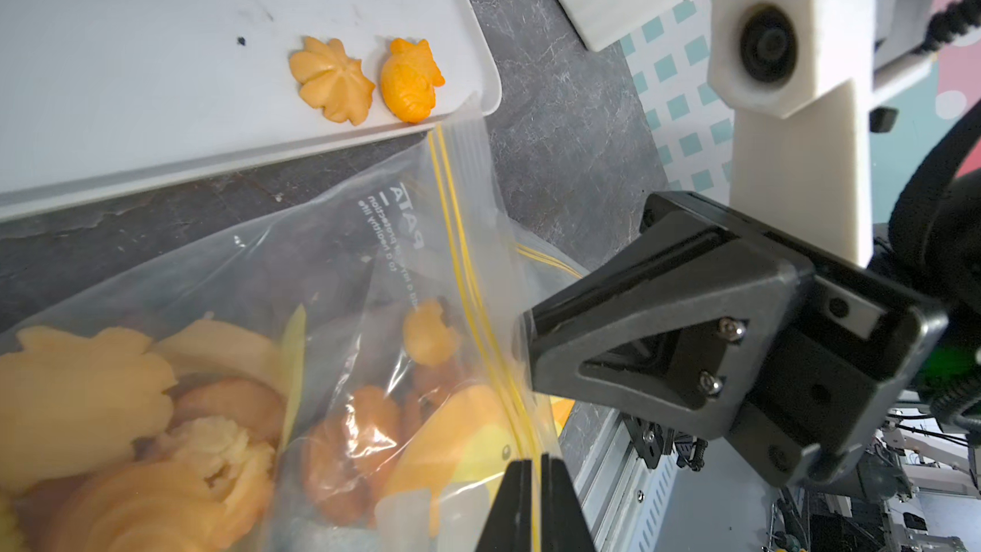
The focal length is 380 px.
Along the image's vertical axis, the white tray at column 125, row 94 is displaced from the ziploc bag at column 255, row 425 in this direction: up.
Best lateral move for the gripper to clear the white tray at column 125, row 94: right.
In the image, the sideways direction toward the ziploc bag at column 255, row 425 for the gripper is left.
